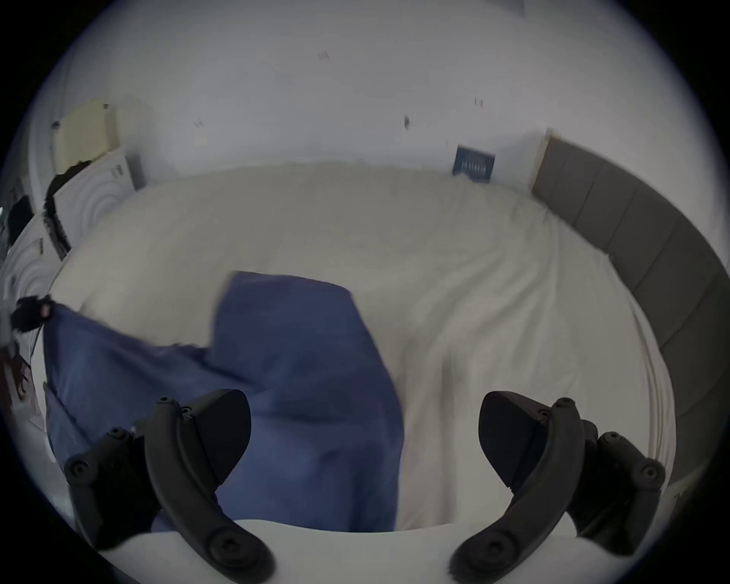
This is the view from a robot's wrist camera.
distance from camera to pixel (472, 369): 0.183 metres
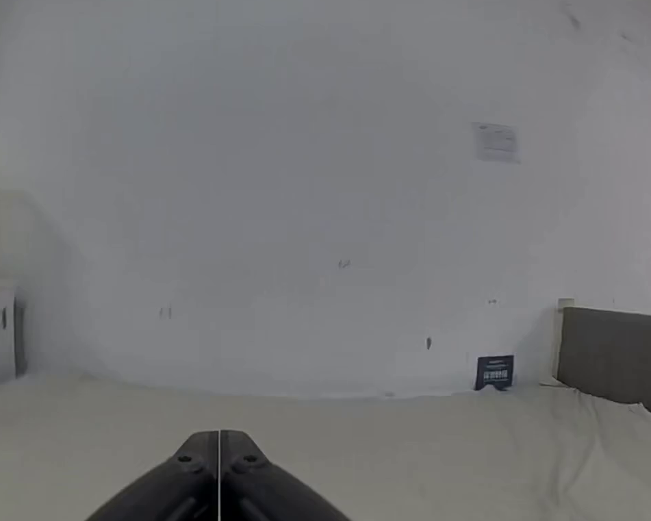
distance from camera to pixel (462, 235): 1.493 metres
